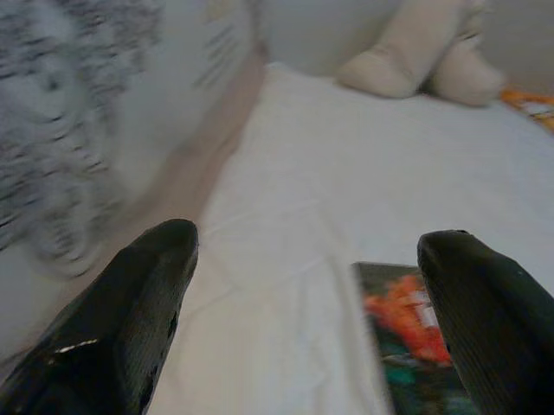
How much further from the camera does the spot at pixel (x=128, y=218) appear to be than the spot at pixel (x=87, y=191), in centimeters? Depth-wise, the spot at pixel (x=128, y=218) exceeds the spot at pixel (x=87, y=191) by 6.6 cm.
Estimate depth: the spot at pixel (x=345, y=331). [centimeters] The photo places the spot at pixel (x=345, y=331) at a depth of 32.3 cm.
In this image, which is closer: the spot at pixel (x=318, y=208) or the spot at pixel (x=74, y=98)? Measured from the camera, the closer of the spot at pixel (x=318, y=208) and the spot at pixel (x=74, y=98) is the spot at pixel (x=74, y=98).
